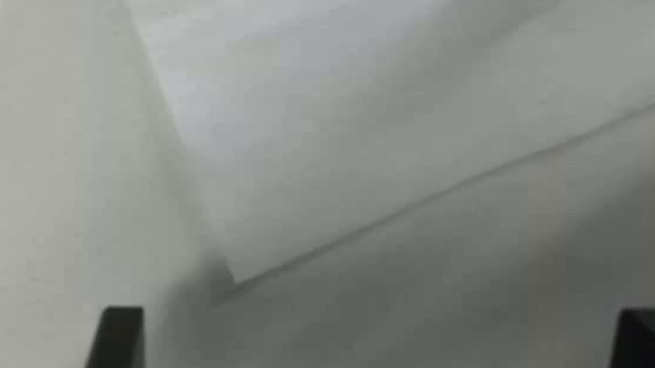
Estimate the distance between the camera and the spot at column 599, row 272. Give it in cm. 22.2 cm
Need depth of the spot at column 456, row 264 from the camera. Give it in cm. 20.8 cm
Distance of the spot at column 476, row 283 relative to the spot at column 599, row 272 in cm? 3.3 cm
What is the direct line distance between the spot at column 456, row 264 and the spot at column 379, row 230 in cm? 2.2 cm
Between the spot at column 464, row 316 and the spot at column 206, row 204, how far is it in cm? 7.2 cm
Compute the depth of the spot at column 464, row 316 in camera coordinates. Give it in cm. 21.4 cm
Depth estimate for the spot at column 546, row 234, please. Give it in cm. 21.3 cm
